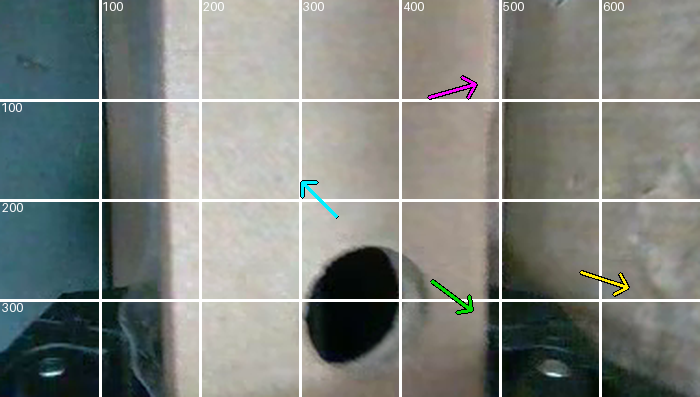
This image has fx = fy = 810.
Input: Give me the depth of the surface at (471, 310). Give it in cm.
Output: ~12.8 cm
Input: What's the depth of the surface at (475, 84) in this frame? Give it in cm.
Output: ~13.0 cm
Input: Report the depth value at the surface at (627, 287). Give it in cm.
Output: ~14.4 cm
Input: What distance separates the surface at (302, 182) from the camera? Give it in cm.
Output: ~12.0 cm
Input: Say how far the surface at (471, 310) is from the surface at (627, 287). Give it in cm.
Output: ~3.3 cm
